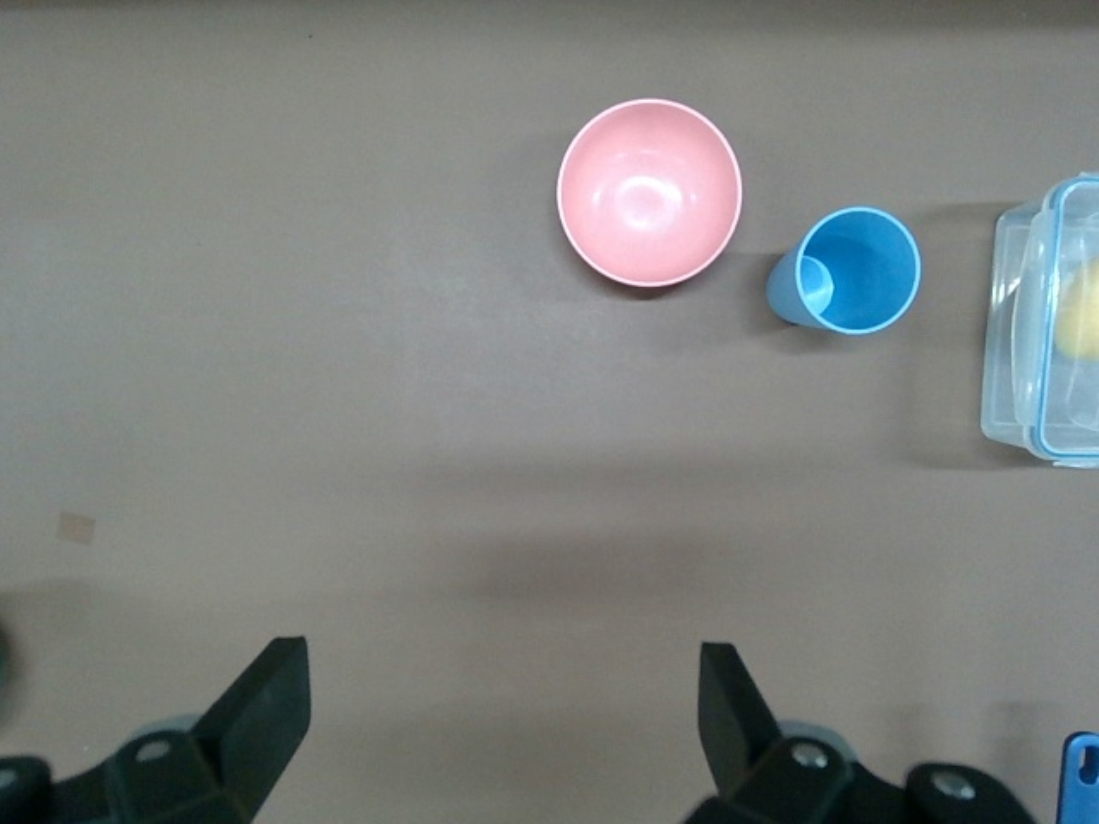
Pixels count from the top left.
Prompt: To bring the pink bowl located at <649, 172> to the blue cup, is the motion to the right or to the left in the image?
[A] left
[B] right
Response: [B]

Prompt: Does the pink bowl located at <649, 172> have a width above 6.9 in?
[A] No
[B] Yes
Response: [A]

